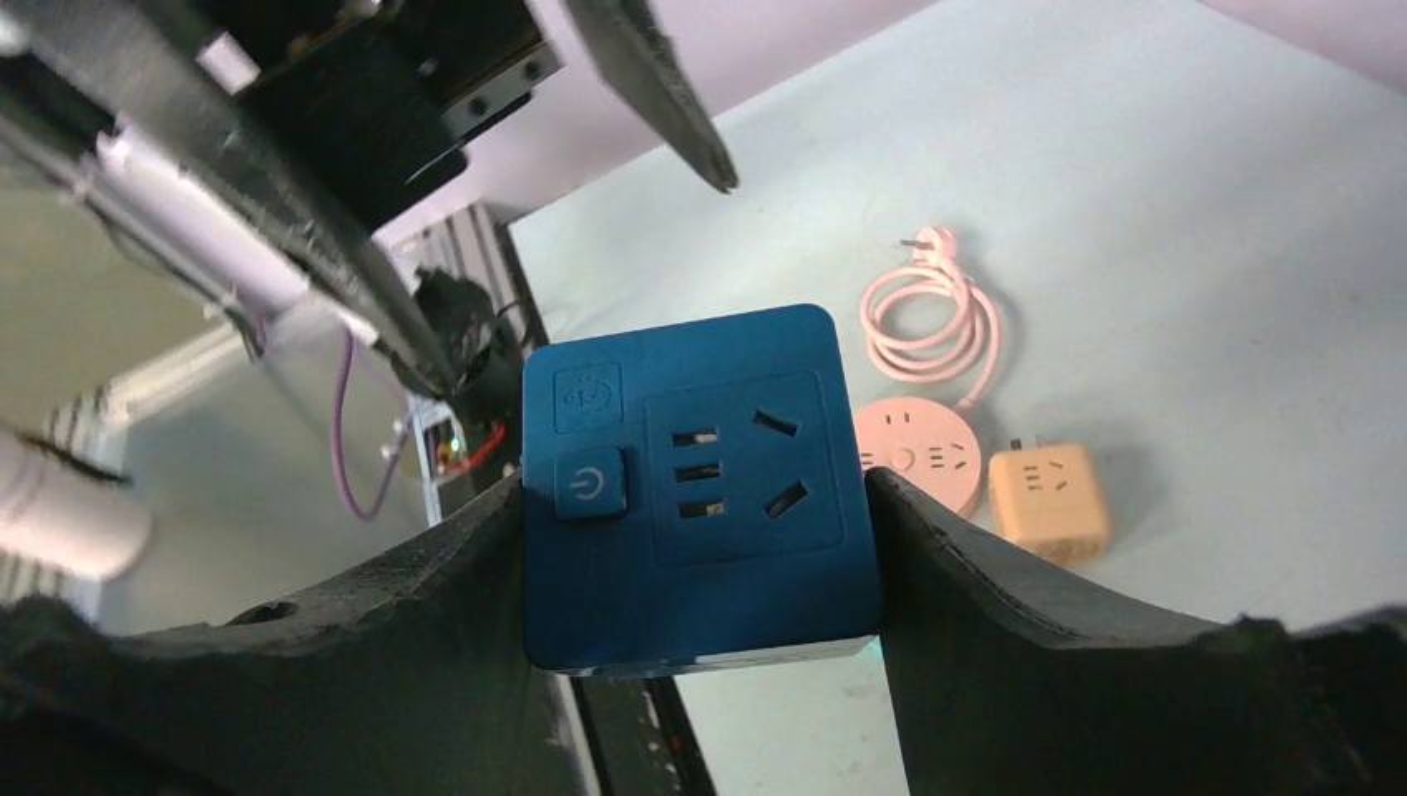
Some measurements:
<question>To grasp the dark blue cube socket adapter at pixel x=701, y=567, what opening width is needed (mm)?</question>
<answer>56 mm</answer>
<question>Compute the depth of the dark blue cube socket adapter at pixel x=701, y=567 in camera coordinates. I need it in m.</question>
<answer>0.114 m</answer>
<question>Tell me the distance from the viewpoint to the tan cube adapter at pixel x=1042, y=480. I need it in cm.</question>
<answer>41.4 cm</answer>
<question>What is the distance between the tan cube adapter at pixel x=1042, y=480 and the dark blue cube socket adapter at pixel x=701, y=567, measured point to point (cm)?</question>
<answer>35.8 cm</answer>
